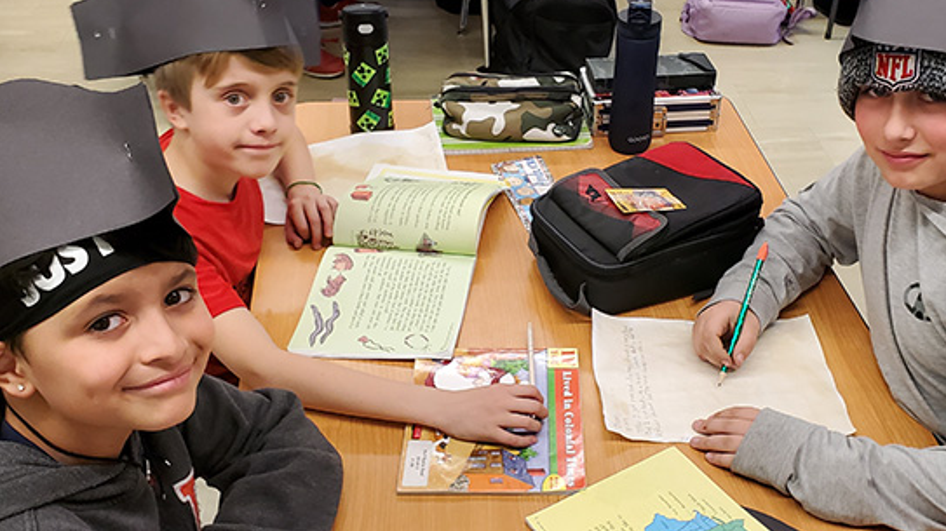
Question: Set the gripper width for the children's book cover @ (492, 458): how wide is it, in centimeters? Round it.
Answer: 19 centimeters, roughly.

Question: For this image, determine the depth of the open book with illustration @ (398, 267). I need it in centimeters. Round it.
Answer: The open book with illustration @ (398, 267) sits about 165 centimeters away.

